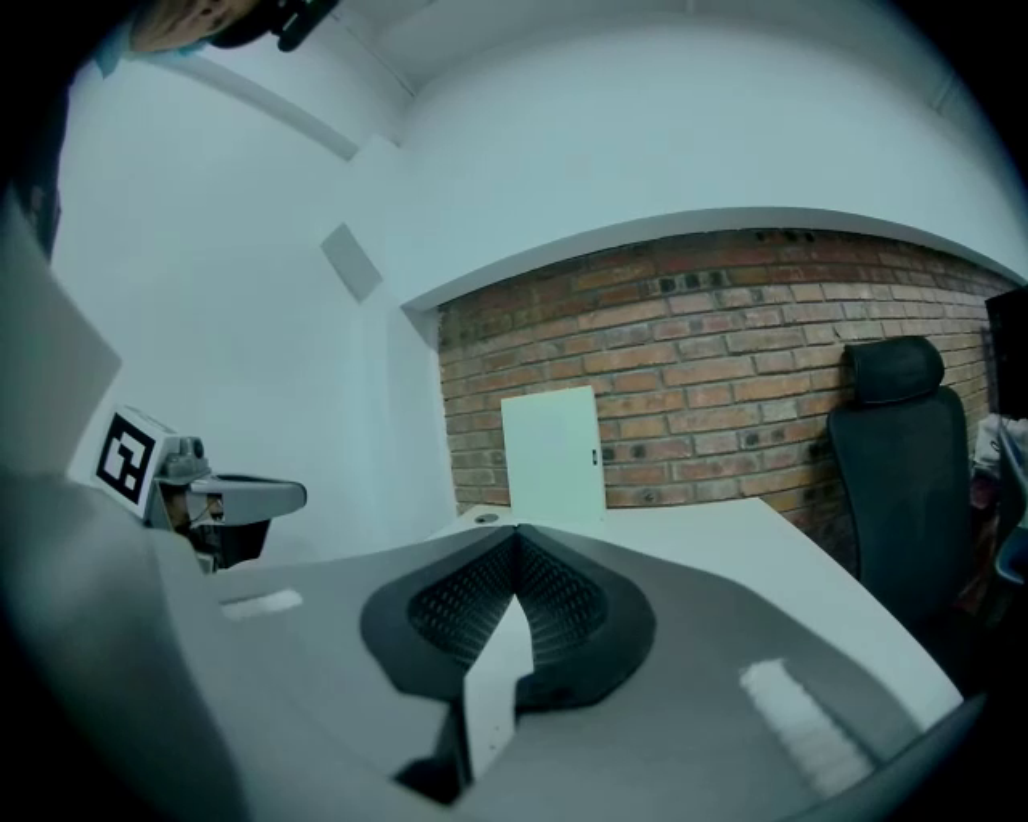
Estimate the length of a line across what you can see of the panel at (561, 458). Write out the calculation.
Actual size ≈ 24.0 cm
Edges: (507, 464), (601, 454)
Apparent size = √((601 - 507)² + (464 - 454)²) = 95 px
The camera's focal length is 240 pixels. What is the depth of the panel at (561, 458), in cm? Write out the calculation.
Distance = focal length × actual size / apparent size = 240 × 24.0 / 95 = 60.6 cm
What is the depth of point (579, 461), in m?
0.552
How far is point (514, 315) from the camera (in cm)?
69.0
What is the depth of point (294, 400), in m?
0.490
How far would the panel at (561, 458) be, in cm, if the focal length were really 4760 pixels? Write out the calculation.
Distance = focal length × actual size / apparent size = 4760 × 24.0 / 95 = 1202.5 cm
